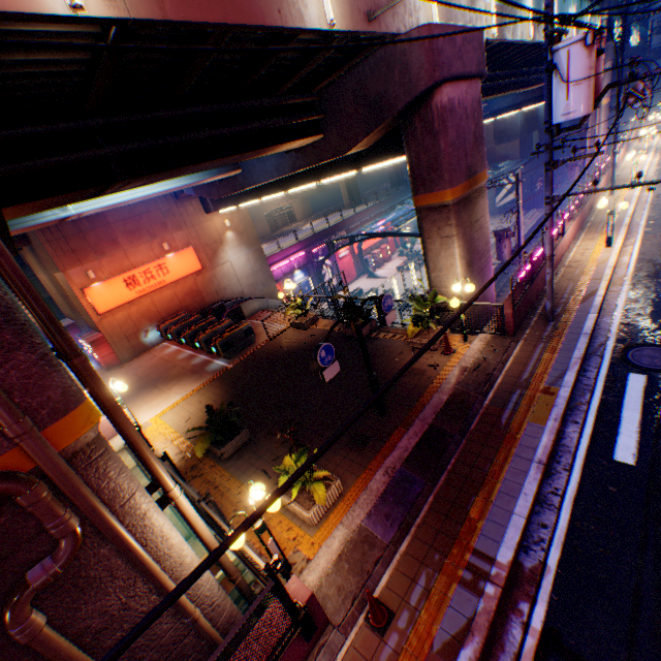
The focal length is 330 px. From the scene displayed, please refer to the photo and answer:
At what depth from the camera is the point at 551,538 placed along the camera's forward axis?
6.05 metres

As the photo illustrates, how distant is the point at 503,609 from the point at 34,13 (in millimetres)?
10514

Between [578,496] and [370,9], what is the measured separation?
11.8 meters

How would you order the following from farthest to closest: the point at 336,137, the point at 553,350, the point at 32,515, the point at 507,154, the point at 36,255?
the point at 507,154 → the point at 36,255 → the point at 336,137 → the point at 553,350 → the point at 32,515

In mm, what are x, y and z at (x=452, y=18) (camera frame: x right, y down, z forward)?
(3987, -10177, 10766)

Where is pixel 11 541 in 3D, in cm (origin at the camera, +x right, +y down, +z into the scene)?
(-360, 239, 373)

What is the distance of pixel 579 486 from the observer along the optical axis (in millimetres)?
6684

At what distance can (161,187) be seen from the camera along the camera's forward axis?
13.2 m

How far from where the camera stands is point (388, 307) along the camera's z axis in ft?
29.9

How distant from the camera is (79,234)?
57.4 feet

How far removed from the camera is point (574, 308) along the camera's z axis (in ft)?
38.6

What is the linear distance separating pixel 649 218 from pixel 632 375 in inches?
554

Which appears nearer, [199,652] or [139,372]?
[199,652]

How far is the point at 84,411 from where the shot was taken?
4.13 m

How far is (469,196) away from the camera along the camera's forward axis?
11.5m

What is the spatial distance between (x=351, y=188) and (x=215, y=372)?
44720 millimetres

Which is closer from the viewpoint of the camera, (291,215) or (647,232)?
(647,232)

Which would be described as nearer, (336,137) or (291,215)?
(336,137)

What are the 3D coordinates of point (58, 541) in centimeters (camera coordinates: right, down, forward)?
(-333, 258, 404)

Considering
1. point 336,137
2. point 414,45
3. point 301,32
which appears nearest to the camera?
point 301,32

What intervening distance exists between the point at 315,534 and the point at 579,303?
38.9 feet

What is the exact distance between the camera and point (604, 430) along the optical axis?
25.0 feet

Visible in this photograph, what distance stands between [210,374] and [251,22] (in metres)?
12.6
